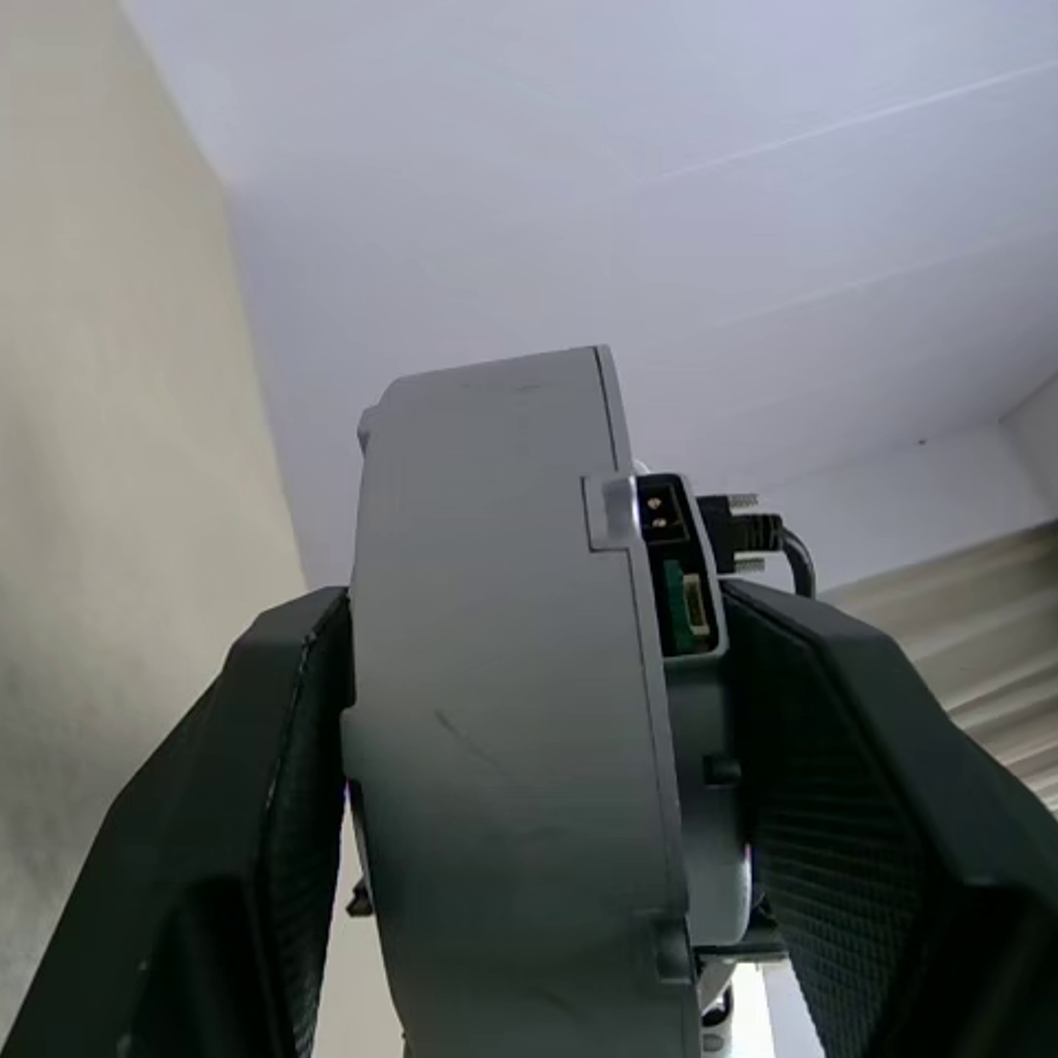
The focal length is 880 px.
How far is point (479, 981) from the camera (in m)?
0.077
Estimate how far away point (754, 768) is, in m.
0.085
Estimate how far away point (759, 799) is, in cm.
8.4
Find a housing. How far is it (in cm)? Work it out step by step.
Position in the image: (501, 726)
Edges: (344, 741), (665, 699)
Apparent span = sqrt((665 - 344)^2 + (741 - 699)^2) = 324 px
Actual span: about 2.9 cm
Depth = focal length * actual span / apparent span = 880 * 2.9 / 324 = 7.9 cm
